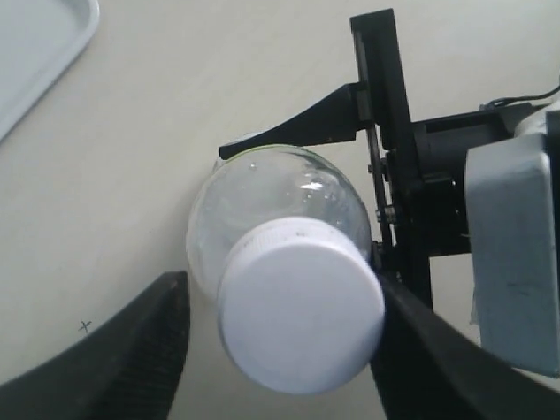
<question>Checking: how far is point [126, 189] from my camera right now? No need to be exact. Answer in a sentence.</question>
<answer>Point [126, 189] sits about 313mm away.</answer>
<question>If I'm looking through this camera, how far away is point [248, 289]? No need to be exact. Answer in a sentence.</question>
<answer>It's 96mm away.</answer>
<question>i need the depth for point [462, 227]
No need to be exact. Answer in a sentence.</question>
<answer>It's roughly 177mm from the lens.</answer>
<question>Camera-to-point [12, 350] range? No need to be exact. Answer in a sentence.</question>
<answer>It's about 305mm away.</answer>
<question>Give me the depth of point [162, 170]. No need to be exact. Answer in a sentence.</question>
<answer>Point [162, 170] sits about 315mm away.</answer>
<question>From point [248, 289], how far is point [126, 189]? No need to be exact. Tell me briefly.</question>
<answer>roughly 242mm</answer>
